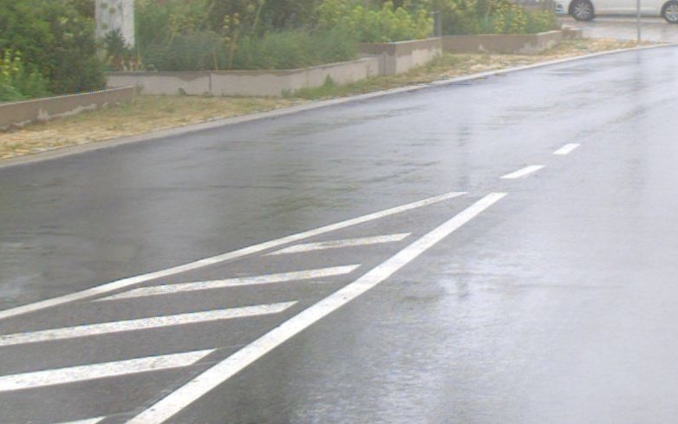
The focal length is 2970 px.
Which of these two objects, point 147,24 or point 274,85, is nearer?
point 274,85

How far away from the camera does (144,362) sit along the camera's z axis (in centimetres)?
1147

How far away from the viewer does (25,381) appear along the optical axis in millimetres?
10705

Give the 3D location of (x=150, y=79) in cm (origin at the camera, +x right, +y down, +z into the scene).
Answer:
(-209, -146, 3293)

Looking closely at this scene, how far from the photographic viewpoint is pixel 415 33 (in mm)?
44989

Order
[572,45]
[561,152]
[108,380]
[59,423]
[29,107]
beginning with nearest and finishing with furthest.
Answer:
[59,423]
[108,380]
[561,152]
[29,107]
[572,45]

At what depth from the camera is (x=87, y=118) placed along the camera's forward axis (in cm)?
2788

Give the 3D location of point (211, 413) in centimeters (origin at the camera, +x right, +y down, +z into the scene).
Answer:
(-44, 69, 1037)

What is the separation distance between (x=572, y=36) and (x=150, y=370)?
45.5m

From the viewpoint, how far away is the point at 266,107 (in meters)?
30.4

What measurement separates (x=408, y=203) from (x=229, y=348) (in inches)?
291

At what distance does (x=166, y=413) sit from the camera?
10.2 m

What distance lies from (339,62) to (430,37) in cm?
924

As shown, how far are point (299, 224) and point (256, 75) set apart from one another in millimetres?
18539

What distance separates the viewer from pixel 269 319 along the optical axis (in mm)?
12706

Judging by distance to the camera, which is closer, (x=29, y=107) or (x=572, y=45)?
(x=29, y=107)

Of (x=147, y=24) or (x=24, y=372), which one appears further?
(x=147, y=24)

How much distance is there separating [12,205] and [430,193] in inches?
396

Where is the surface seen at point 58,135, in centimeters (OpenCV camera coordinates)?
(-240, -65, 2544)

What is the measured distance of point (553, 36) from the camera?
54.5 metres

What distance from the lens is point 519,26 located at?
54649 millimetres

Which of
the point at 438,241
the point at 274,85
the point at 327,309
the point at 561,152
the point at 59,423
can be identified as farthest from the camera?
the point at 274,85

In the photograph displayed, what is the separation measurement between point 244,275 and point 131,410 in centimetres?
444
